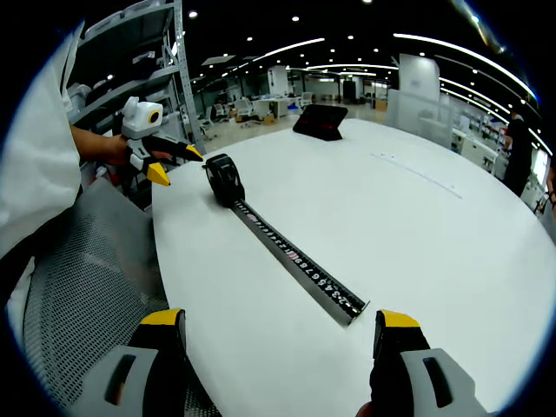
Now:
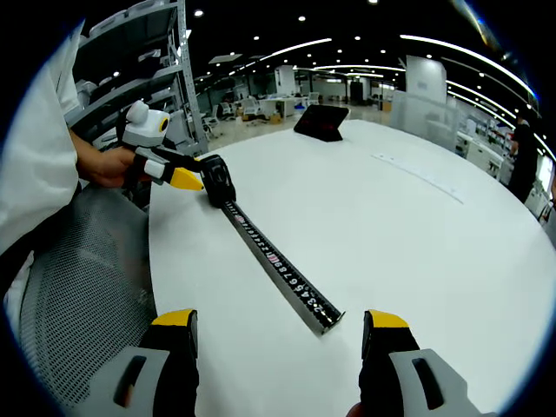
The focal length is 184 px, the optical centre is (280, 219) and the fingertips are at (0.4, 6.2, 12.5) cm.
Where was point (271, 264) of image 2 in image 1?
[291, 261]
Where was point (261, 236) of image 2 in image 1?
[277, 234]
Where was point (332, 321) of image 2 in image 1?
[357, 311]
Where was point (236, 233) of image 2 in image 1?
[249, 231]
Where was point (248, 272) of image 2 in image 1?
[261, 268]
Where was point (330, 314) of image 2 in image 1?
[355, 304]
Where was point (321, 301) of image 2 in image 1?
[345, 294]
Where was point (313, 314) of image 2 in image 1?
[338, 306]
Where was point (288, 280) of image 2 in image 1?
[311, 275]
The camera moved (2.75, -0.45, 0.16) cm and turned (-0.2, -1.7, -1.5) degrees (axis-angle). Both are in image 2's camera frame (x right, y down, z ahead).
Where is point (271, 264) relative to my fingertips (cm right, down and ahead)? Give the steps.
Match in image 1: (291, 261)
Lens distortion: small
Without the rotation = (291, 261) rotated by (0.2, 1.7, 1.5) degrees = (295, 261)
Shift in x = 295 - 271 = 24 px
Pixels from centre = 295 - 280 = 15 px
Depth = (focal length * move right - pixels from centre * move ahead) / shift = (184 * 2.75 - 15 * 0.16) / 24 = (506 - 2.4) / 24 = 503.6 / 24 = 21.0 cm
Right of the camera = (x - centre x) * depth / focal length = (271 - 280) * 21.0 / 184 = -1.0 cm
Down from the camera = (y - centre y) * depth / focal length = (264 - 219) * 21.0 / 184 = 5.1 cm
Offset = (right, down, depth) - fingertips = (-1.0, 5.1, 21.0) - (0.4, 6.2, 12.5) = (-1.4, -1.1, 8.5) cm
If I closed now, would that point be between the fingertips? no
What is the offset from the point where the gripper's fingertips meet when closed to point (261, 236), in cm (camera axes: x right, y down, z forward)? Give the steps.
Match in image 1: (277, 234)
Lens distortion: small
Without the rotation = (277, 234) rotated by (0.2, 1.7, 1.5) degrees = (282, 233)
Shift in x = 282 - 261 = 21 px
Pixels from centre = 282 - 280 = 2 px
Depth = (focal length * move right - pixels from centre * move ahead) / shift = (184 * 2.75 - 2 * 0.16) / 21 = (506 - 0.32) / 21 = 505.68 / 21 = 24.1 cm
Right of the camera = (x - centre x) * depth / focal length = (261 - 280) * 24.1 / 184 = -2.5 cm
Down from the camera = (y - centre y) * depth / focal length = (236 - 219) * 24.1 / 184 = 2.2 cm
Offset = (right, down, depth) - fingertips = (-2.5, 2.2, 24.1) - (0.4, 6.2, 12.5) = (-2.9, -4.0, 11.6) cm
If I closed now, would that point be between the fingertips? no
